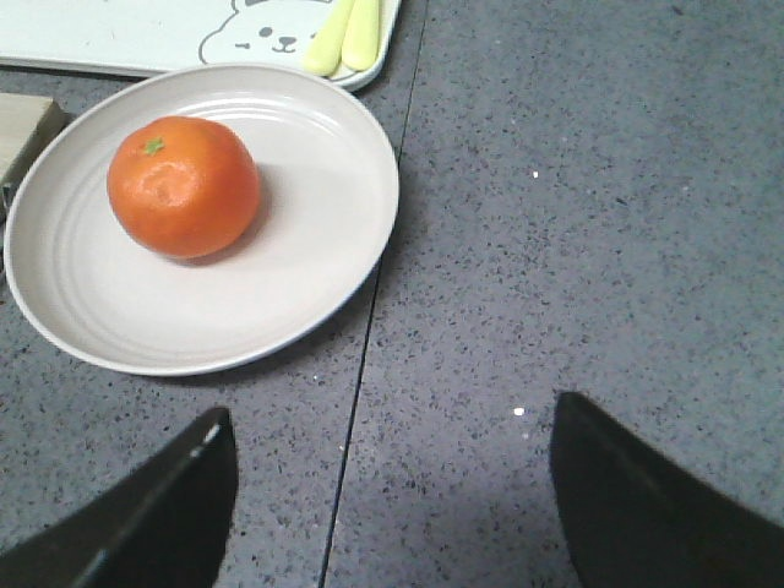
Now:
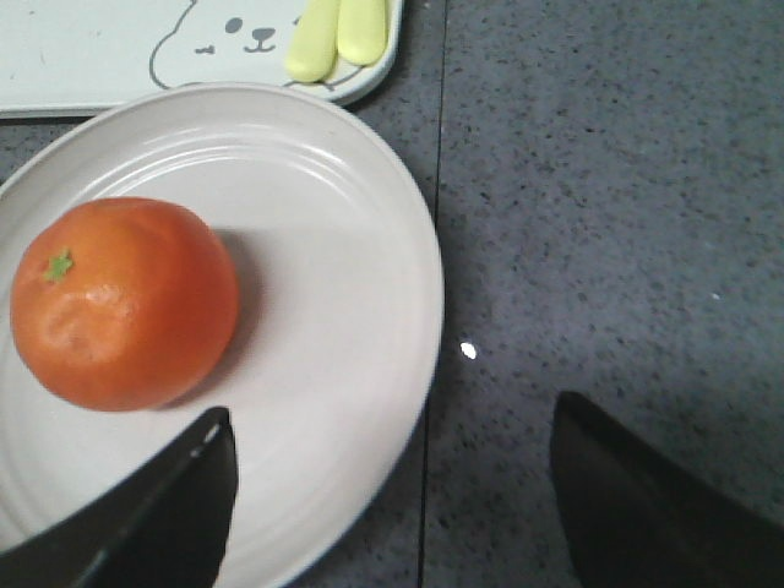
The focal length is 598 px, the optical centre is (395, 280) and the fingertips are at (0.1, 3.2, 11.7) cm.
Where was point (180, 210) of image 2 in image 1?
[232, 132]
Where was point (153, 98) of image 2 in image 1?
[209, 68]
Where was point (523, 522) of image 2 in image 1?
[428, 353]
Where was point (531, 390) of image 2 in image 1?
[445, 275]
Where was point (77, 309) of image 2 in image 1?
[165, 171]
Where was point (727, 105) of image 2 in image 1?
[593, 126]
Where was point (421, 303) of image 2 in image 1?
[382, 211]
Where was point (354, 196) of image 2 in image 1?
[344, 150]
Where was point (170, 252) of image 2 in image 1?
[227, 150]
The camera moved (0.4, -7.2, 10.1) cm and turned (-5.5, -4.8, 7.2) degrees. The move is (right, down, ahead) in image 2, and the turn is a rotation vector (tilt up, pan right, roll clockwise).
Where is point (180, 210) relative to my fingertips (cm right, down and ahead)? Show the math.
Same point in image 1: (232, 132)
Lens distortion: small
Without the rotation = (232, 132) rotated by (5.5, 4.8, -7.2) degrees = (260, 92)
Disparity in y = 92 - 210 = -118 px
Pixels from centre = 92 - 280 = -188 px
Depth = (focal length * move down - pixels from centre * move ahead) / disparity = (598 * (-7.2) - (-188) * 10.1) / (-118) = (-4305.6 - (-1898.8)) / (-118) = -2406.8 / (-118) = 20.4 cm
Right of the camera = (x - centre x) * depth / focal length = (180 - 395) * 20.4 / 598 = -7.3 cm
Down from the camera = (y - centre y) * depth / focal length = (210 - 280) * 20.4 / 598 = -2.4 cm
Offset = (right, down, depth) - fingertips = (-7.3, -2.4, 20.4) - (0.1, 3.2, 11.7) = (-7.4, -5.6, 8.7) cm
Between the fingers? no
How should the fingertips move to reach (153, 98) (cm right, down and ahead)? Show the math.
Same point in image 1: (209, 68)
Lens distortion: small
Without the rotation = (209, 68) rotated by (5.5, 4.8, -7.2) degrees = (228, 30)
Disparity in x = 228 - 153 = 75 px
Pixels from centre = 228 - 395 = -167 px
Depth = (focal length * move right - pixels from centre * move ahead) / disparity = (598 * 0.4 - (-167) * 10.1) / 75 = (239.2 - (-1686.7)) / 75 = 1925.9 / 75 = 25.7 cm
Right of the camera = (x - centre x) * depth / focal length = (153 - 395) * 25.7 / 598 = -10.4 cm
Down from the camera = (y - centre y) * depth / focal length = (98 - 280) * 25.7 / 598 = -7.8 cm
Offset = (right, down, depth) - fingertips = (-10.4, -7.8, 25.7) - (0.1, 3.2, 11.7) = (-10.5, -11.0, 14.0) cm
Between the fingers? no
